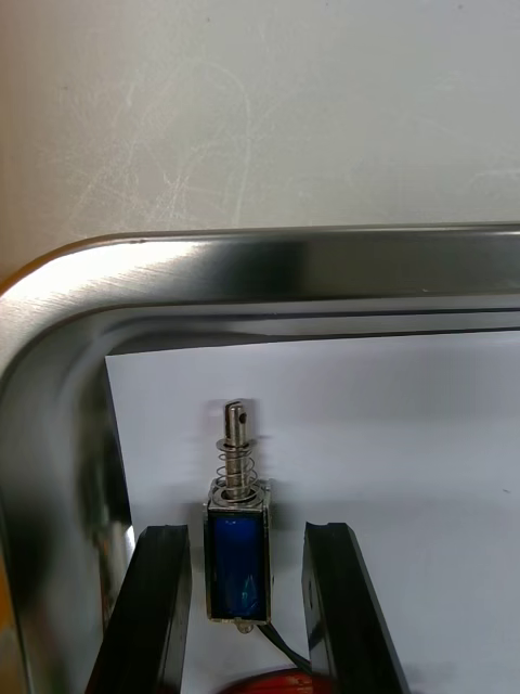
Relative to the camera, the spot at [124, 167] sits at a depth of 9 centimeters.
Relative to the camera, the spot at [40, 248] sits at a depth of 10 centimeters.
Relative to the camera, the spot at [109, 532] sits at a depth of 11 centimeters.
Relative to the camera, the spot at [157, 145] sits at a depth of 9 centimeters.
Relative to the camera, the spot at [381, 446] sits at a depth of 11 centimeters.
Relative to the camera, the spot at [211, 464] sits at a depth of 11 centimeters.
